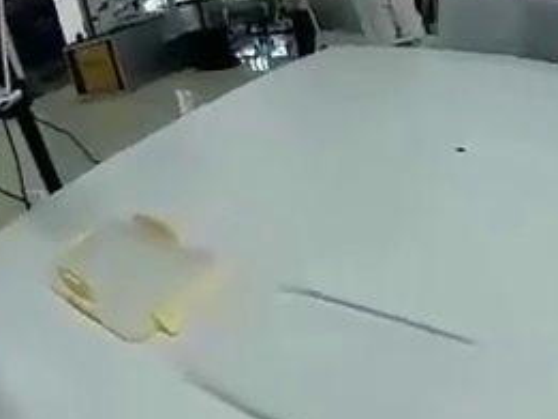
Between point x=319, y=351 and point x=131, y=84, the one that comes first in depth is point x=319, y=351.
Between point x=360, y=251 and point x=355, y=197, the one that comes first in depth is point x=360, y=251.
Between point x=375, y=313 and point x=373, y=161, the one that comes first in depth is point x=375, y=313.
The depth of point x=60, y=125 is 395.7 cm.
